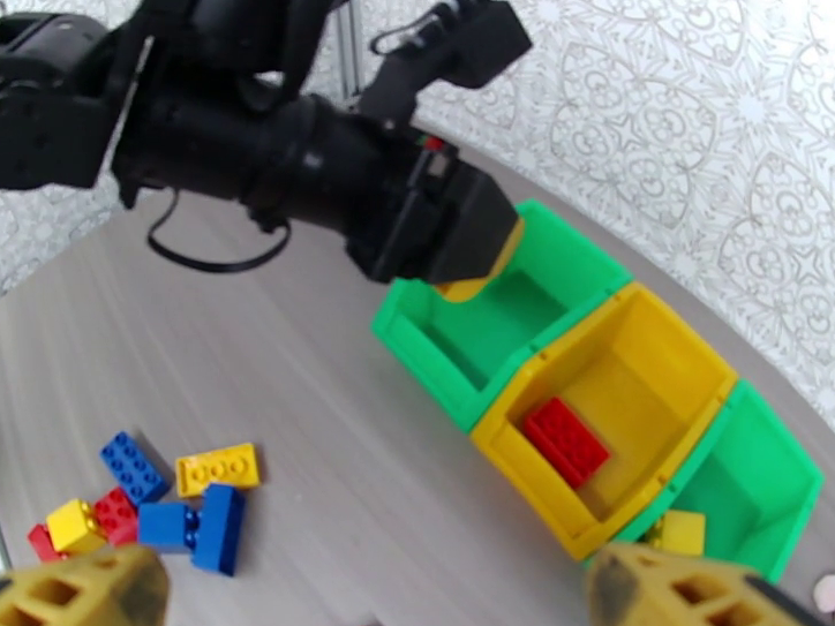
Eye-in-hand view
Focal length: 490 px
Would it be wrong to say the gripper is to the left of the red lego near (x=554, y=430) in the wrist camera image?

No.

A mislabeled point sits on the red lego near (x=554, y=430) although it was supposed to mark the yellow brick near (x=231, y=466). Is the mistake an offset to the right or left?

Right.

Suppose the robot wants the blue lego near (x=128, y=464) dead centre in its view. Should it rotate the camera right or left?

Left.

